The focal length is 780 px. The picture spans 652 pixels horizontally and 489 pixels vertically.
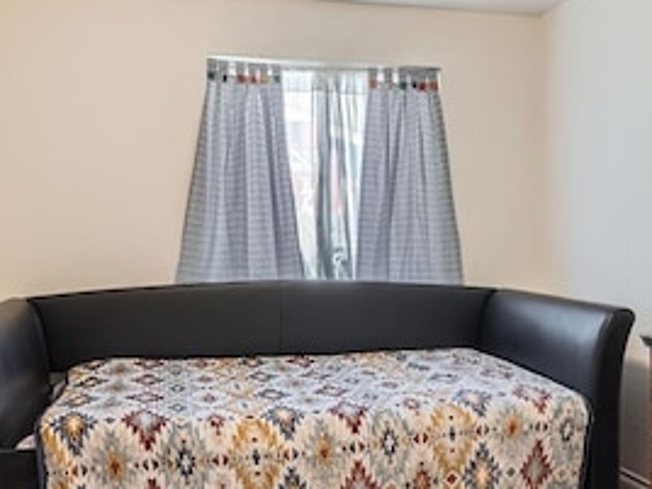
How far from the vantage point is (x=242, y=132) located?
3723 millimetres

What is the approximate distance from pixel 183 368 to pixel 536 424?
1.41 metres

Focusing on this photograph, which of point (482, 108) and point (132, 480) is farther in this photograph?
point (482, 108)

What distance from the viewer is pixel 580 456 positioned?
2.77 metres

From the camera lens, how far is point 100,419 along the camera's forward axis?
2471 millimetres

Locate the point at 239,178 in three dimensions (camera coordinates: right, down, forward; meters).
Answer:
(-0.41, -0.32, 3.74)

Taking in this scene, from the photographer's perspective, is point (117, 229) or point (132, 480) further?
point (117, 229)

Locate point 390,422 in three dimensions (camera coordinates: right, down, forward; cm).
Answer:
(22, 59, 265)

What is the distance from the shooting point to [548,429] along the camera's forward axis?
9.00 ft

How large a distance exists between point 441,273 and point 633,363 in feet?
3.37

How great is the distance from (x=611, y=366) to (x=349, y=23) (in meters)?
2.10

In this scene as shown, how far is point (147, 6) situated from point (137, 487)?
7.31 feet

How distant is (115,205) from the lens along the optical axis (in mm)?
3660

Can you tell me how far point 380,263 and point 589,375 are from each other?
4.35 feet

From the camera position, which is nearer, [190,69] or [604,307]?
[604,307]

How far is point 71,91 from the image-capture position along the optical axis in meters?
3.59

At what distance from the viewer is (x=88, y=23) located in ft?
11.8

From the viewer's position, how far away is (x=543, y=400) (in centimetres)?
277

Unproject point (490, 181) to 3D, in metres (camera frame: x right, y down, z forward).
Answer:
(0.86, -0.34, 4.04)

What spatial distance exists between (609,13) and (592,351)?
61.8 inches

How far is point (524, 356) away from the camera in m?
3.22
